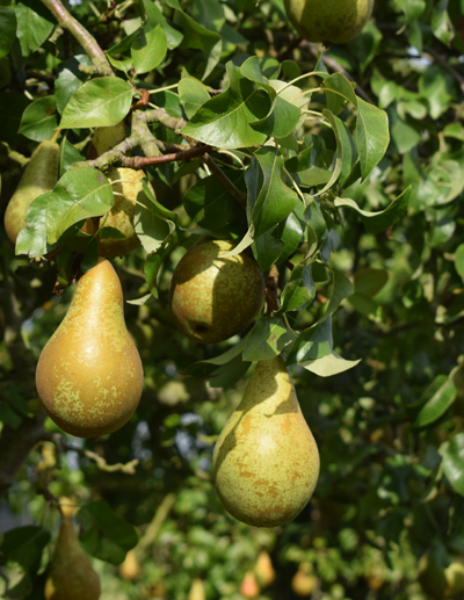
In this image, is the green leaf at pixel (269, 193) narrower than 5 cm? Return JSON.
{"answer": true}

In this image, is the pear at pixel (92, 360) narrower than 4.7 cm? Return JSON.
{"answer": false}

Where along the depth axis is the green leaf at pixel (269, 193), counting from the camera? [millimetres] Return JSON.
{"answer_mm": 527}

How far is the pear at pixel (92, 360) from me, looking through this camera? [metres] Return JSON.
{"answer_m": 0.560}

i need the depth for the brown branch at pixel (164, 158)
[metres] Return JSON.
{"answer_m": 0.573}

